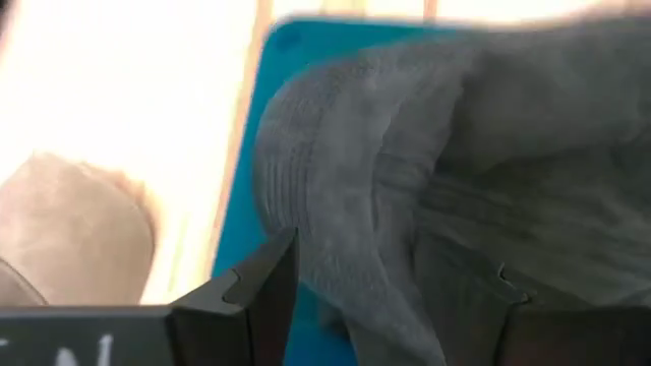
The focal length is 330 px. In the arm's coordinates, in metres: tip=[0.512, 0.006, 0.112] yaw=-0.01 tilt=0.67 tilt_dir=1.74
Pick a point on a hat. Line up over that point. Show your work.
Hat: at (336, 183)
Where the gripper would land: (362, 252)
Offset right in the picture ~ -0.010 m
Offset up in the picture ~ 0.029 m
Picture right, in the arm's axes = (cos(yaw), sin(yaw)) = (cos(-0.01), sin(-0.01)) = (1.000, -0.010)
Picture up, in the arm's axes = (-sin(yaw), cos(yaw)) = (0.010, 1.000)
Move = offset right * picture right + offset up * picture up = -0.010 * (1.000, -0.010) + 0.029 * (0.010, 1.000) = (-0.010, 0.029) m
New position = tip + move = (0.512, 0.006) + (-0.010, 0.029) = (0.502, 0.035) m
Length of the move = sqrt((-0.010)**2 + 0.029**2) = 0.031 m
Lined up before moving (within 0.02 m)? 0.031 >= 0.02, so no
